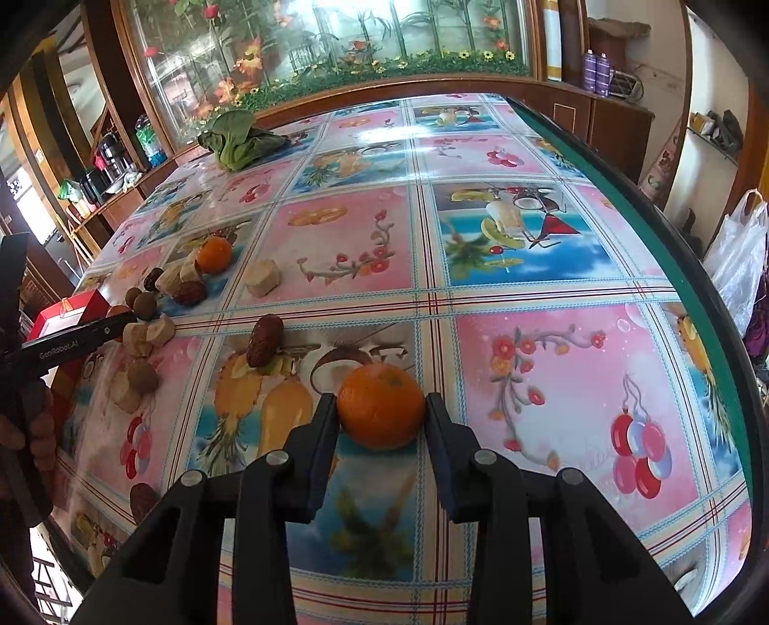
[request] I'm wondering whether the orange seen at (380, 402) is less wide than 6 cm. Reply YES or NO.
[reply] YES.
